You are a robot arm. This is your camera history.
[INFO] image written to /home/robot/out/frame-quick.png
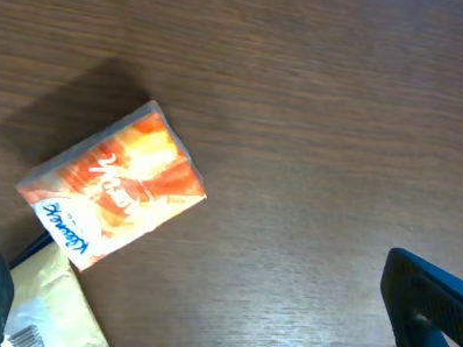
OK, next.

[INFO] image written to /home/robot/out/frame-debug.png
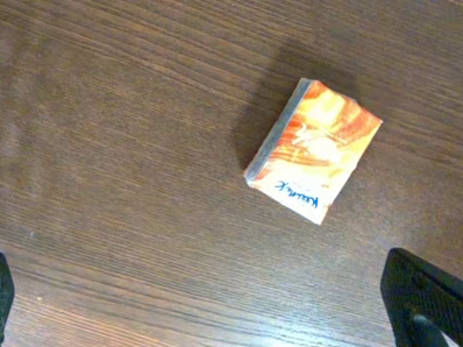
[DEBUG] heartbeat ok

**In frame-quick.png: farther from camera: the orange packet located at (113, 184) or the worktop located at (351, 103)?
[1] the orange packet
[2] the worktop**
[2]

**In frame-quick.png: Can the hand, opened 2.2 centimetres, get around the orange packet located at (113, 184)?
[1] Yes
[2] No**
[2]

